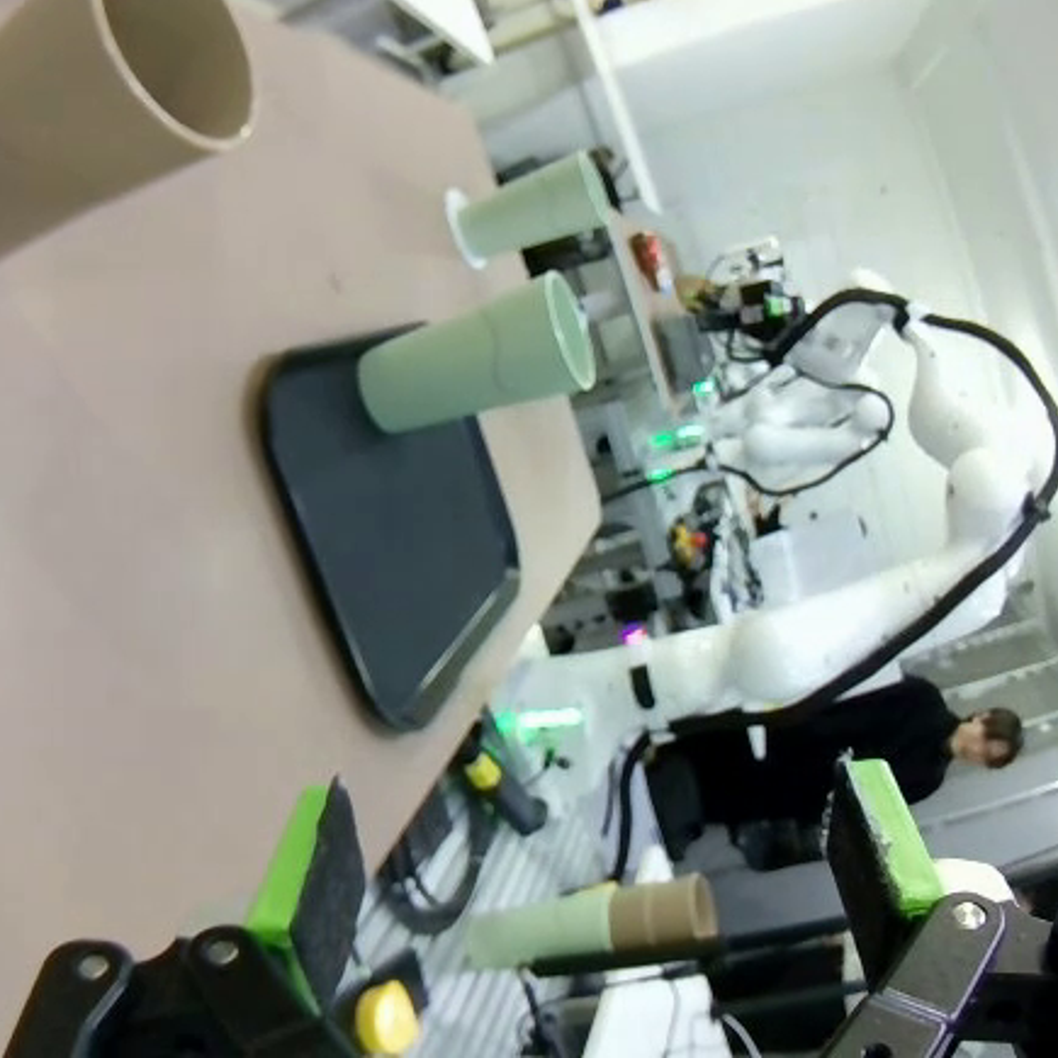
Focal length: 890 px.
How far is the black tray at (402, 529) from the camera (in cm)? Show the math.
True size ≈ 26.2 cm
Opposite edges: (333, 344), (461, 672)
Size in the image = √((461 - 333)² + (672 - 344)²) = 352 px
Depth = focal length × true size / size in the image = 890 × 26.2 / 352 = 66.2 cm
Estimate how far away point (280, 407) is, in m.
0.53
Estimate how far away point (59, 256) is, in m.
0.38
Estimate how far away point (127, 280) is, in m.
0.42
